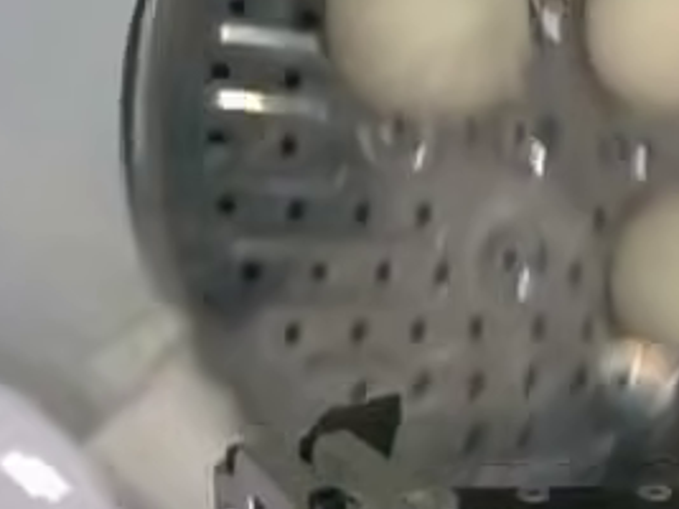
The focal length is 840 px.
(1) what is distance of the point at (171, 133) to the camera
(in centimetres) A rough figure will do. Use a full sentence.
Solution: From where the picture was taken, the point at (171, 133) is about 30 centimetres away.
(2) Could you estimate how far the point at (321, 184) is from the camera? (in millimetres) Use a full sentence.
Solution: The point at (321, 184) sits 317 millimetres from the camera.
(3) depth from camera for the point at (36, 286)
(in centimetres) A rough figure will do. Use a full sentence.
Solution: In this image, the depth of the point at (36, 286) is roughly 44 centimetres.
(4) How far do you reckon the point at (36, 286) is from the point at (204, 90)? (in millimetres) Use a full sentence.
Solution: distance from the point at (36, 286) to the point at (204, 90) is roughly 183 millimetres
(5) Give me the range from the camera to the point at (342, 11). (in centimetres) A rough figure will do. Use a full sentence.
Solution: The range from the camera to the point at (342, 11) is 29 centimetres.
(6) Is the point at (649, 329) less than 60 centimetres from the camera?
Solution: yes
